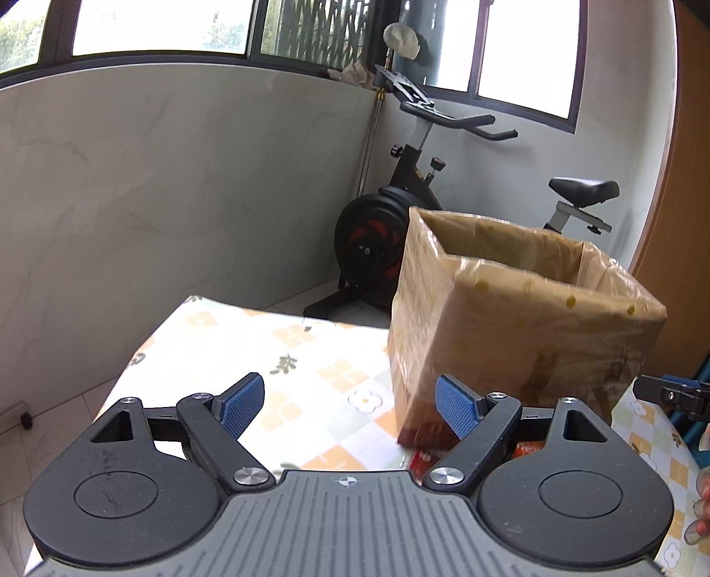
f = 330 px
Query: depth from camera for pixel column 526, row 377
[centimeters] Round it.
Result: 27
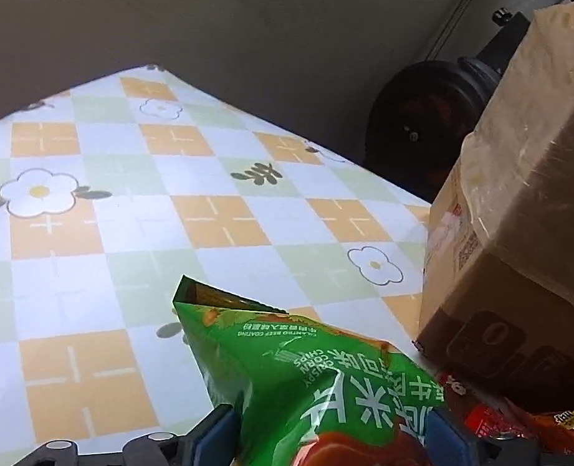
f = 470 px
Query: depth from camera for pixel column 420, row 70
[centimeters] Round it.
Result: 123
